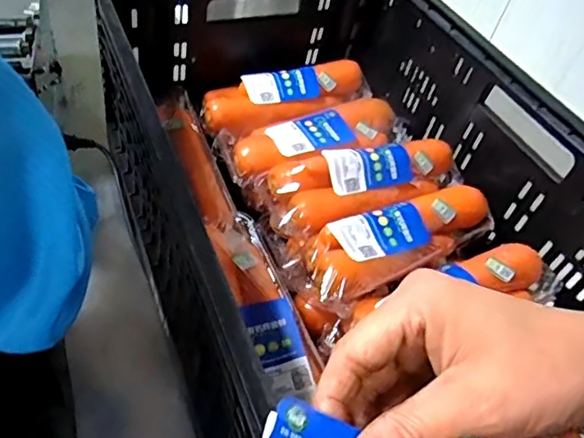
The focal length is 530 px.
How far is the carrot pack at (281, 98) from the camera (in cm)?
71.3
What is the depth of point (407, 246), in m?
0.531
